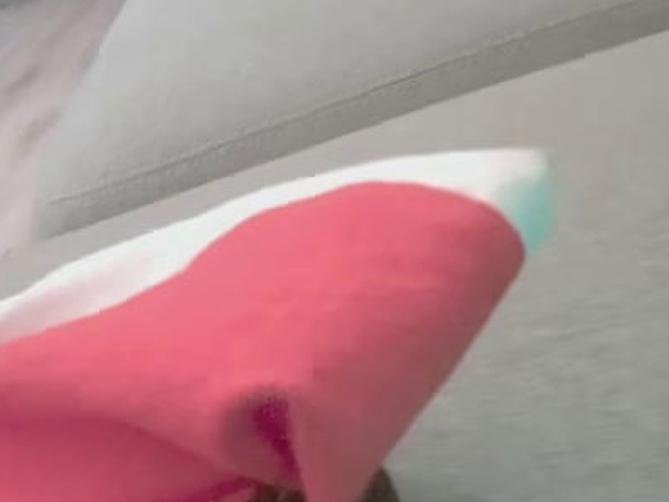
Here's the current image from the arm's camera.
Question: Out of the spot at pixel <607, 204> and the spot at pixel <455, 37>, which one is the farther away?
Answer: The spot at pixel <455, 37>.

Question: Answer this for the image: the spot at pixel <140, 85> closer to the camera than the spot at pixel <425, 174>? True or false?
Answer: False.

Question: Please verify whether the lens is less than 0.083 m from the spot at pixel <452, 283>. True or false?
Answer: False.

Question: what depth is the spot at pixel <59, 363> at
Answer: 0.113 m.

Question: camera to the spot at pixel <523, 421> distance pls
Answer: 0.182 m.

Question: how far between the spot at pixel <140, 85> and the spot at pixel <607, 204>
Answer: 0.443 m.

